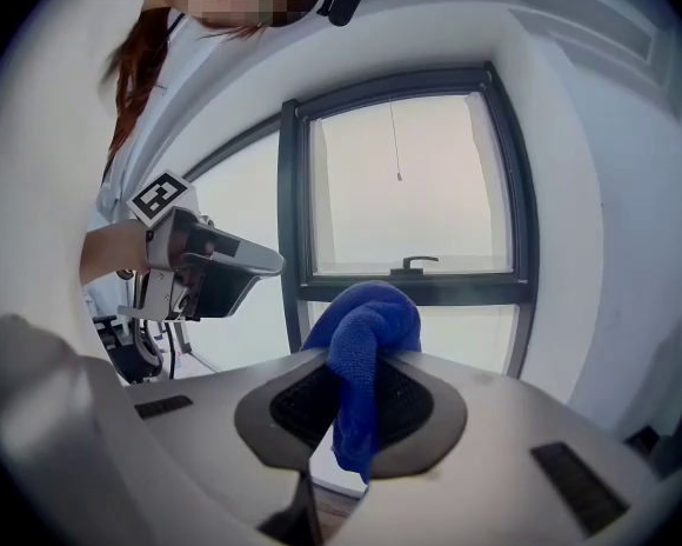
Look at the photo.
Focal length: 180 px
Checking: how far is the cloth seen at (367,330) from my camera right now, in mm? Answer in JSON. Answer: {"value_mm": 94}
Need the camera-distance difference: the spot at (333,285) minus the spot at (380,403). Use mm. Answer in JSON. Answer: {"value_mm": 588}
When you look at this picture and think about how far things are from the camera, which would you say is nearer, the spot at (323,210) or the spot at (395,185)? Answer in JSON. Answer: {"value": "spot at (395,185)"}
Using depth, how far is the cloth seen at (367,330) from the spot at (395,185), in mm? Answer in JSON. Answer: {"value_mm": 680}
Give the depth of the spot at (447,303) relative to the camera. Use mm. Answer in JSON. Answer: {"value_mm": 530}
depth of the spot at (463,217)
Use mm. Answer in JSON. Answer: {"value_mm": 544}
For this image, determine the depth of the spot at (213,121). Use mm. Answer in JSON. Answer: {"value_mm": 599}
